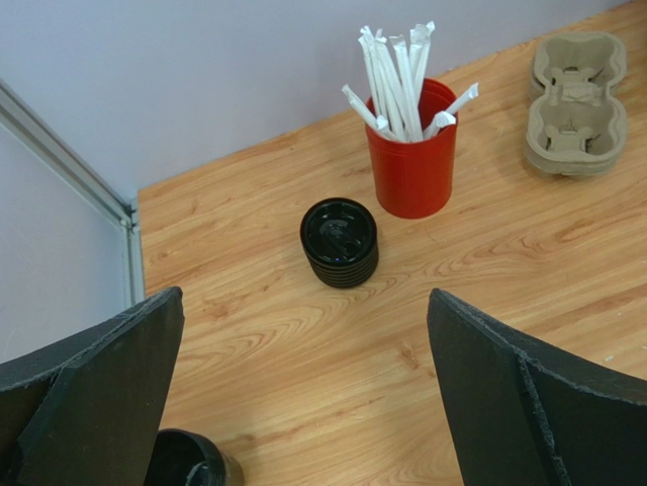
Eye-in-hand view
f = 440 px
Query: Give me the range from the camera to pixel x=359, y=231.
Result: 21 inches
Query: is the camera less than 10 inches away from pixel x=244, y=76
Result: no
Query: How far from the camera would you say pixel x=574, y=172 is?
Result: 21 inches
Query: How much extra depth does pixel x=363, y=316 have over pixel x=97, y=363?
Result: 18 inches
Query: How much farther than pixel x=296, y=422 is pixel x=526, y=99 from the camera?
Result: 7 inches
